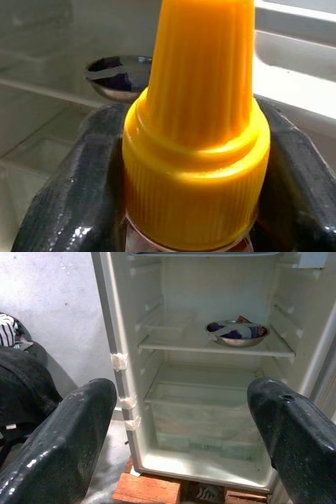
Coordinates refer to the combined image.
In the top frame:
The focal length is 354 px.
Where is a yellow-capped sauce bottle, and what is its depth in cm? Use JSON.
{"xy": [195, 142], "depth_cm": 6.0}
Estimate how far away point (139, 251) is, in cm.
7.6
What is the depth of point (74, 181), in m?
0.060
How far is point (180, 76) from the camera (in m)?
0.058
